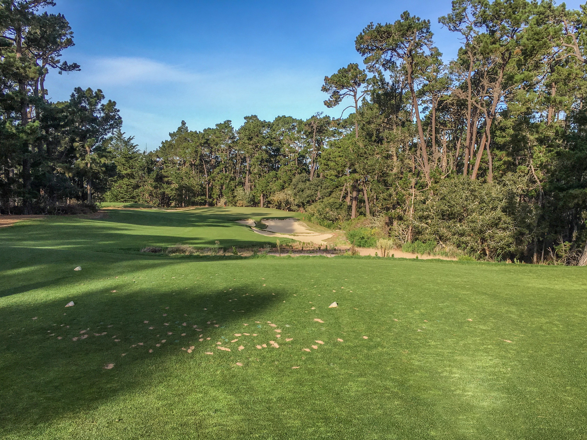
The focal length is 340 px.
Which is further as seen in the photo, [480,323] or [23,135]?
[23,135]

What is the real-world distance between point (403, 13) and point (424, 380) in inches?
1060

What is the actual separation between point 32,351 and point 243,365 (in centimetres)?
260

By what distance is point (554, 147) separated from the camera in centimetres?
1898

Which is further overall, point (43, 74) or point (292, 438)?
point (43, 74)

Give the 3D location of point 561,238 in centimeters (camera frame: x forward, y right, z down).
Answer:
(1892, 1494, 105)

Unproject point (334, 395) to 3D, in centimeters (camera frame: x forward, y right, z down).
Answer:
(325, 39, 168)

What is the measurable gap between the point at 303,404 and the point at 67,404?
2093 millimetres

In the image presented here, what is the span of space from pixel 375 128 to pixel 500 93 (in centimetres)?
1696

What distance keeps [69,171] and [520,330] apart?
34.3 metres

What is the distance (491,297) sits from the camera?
6.67 meters

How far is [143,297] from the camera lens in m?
6.46

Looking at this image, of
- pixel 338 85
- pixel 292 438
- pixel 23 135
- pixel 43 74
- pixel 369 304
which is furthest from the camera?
pixel 338 85

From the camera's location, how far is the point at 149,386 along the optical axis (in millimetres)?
3339

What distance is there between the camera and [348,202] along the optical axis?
41.8 metres

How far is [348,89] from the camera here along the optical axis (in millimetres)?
39321

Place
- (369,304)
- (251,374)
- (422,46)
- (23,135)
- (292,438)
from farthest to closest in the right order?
(422,46) > (23,135) > (369,304) > (251,374) > (292,438)

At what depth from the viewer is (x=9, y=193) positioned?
23708 mm

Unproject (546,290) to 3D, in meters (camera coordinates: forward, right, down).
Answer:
(7.30, 5.43, 1.51)

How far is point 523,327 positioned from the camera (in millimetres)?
5059

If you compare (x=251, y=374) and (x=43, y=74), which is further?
(x=43, y=74)

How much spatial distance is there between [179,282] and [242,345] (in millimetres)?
3752

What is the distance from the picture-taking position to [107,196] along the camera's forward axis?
213ft
